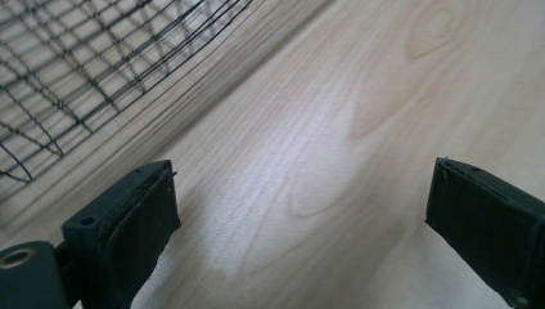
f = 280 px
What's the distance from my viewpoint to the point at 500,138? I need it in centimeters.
12.3 centimeters
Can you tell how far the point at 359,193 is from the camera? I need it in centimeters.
11.0 centimeters
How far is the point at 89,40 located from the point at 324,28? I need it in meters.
0.117 meters
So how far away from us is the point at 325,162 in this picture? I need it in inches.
4.5 inches
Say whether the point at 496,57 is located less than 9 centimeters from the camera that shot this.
No
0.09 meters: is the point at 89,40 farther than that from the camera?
Yes
